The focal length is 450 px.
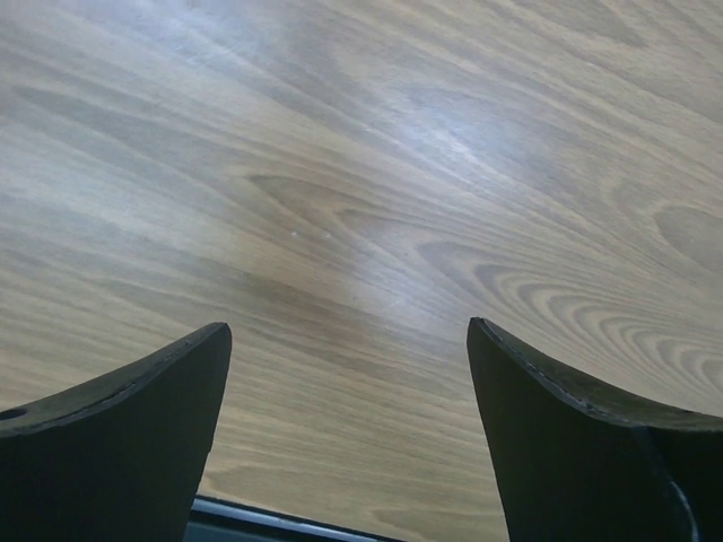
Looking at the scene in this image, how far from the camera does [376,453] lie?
27.3 centimetres

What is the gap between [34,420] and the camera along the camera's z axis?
2.80 inches

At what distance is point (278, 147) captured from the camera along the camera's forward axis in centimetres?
20.8

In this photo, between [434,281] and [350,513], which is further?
[350,513]

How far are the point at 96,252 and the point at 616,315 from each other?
289 millimetres

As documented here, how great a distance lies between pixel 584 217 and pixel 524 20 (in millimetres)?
106

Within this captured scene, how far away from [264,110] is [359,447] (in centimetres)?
19.6

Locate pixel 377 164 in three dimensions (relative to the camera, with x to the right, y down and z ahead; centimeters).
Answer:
(0.7, -5.4, 21.9)

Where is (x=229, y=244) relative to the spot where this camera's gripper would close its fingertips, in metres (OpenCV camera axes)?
(-0.060, -0.034, 0.070)

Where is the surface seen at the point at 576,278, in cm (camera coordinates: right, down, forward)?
(12.3, 0.2, 25.8)

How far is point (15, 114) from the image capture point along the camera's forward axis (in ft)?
0.61

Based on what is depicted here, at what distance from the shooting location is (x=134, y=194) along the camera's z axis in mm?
204

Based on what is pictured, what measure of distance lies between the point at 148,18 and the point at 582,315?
0.27 meters

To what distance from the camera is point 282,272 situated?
22.8cm

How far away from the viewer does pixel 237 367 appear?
0.24m

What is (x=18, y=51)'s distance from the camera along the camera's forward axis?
0.591ft

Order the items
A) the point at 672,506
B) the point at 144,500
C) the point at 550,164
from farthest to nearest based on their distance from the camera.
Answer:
the point at 550,164 > the point at 144,500 > the point at 672,506

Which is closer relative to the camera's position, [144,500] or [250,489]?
[144,500]

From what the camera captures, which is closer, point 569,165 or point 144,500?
point 144,500

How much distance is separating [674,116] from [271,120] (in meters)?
0.21

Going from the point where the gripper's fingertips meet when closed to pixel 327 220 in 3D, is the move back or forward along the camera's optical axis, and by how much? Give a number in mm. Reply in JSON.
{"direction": "forward", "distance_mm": 74}

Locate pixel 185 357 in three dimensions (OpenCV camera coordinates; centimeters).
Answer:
(-4.5, 2.1, 11.3)

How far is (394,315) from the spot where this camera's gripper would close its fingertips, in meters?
0.10

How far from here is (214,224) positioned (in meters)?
0.21

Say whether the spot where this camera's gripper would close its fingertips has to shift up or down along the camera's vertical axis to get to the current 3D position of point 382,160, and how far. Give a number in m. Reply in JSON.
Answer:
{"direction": "up", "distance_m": 0.075}

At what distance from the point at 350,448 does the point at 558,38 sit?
24.8 cm

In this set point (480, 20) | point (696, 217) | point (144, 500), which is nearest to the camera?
point (144, 500)
